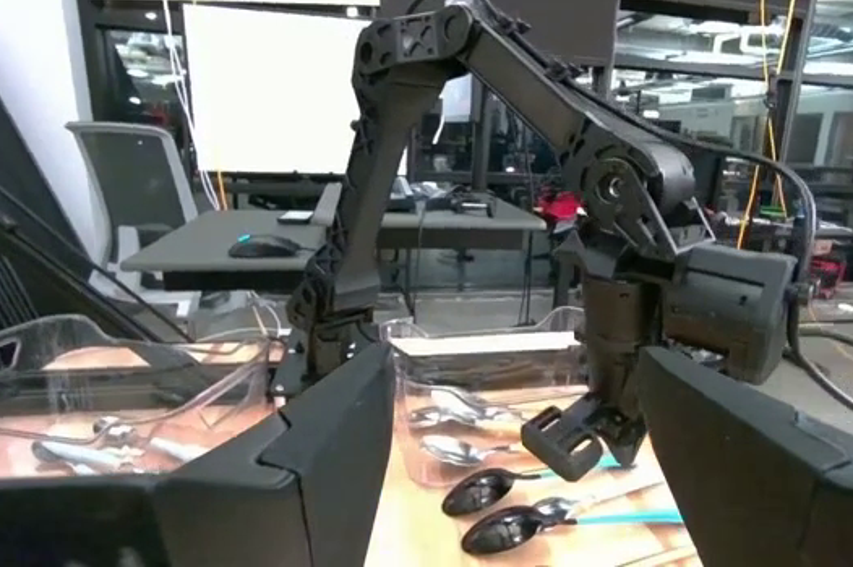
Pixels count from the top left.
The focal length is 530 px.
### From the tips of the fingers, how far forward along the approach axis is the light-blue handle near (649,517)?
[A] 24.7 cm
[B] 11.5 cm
A

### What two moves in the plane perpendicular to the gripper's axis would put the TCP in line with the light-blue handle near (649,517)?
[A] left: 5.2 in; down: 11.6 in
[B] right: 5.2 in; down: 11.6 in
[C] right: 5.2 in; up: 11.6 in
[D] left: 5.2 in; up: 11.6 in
B

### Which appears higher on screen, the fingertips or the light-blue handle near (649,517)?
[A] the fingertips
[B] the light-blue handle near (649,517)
A

